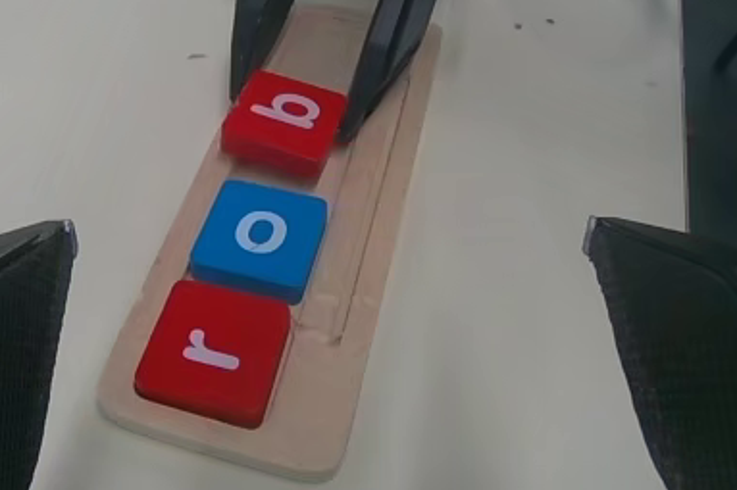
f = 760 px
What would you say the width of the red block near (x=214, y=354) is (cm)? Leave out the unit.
3.1
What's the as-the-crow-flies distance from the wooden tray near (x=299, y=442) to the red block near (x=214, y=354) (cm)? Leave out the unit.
2.8
